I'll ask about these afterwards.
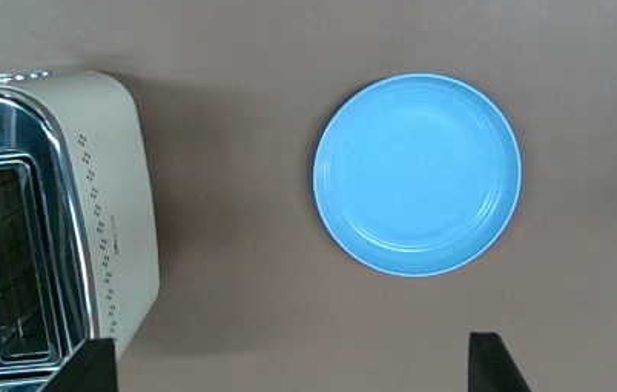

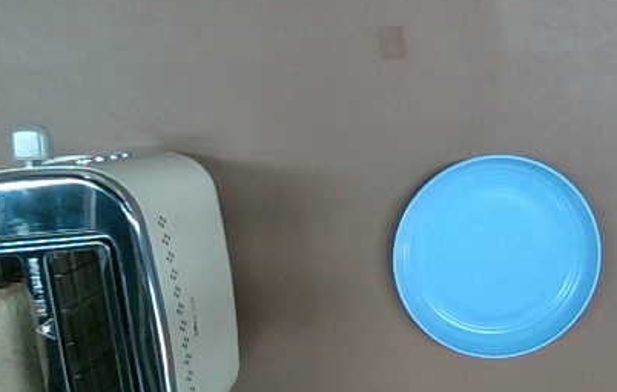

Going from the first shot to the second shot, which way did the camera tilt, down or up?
Up.

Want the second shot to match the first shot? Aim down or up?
Down.

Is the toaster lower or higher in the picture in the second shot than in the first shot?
Lower.

